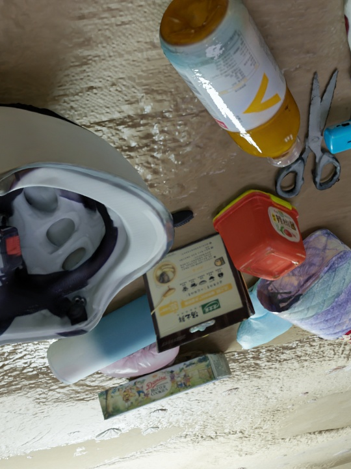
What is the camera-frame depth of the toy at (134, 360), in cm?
90.6
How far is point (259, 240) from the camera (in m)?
0.643
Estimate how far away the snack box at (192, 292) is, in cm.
70.3
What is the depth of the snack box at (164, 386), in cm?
96.8
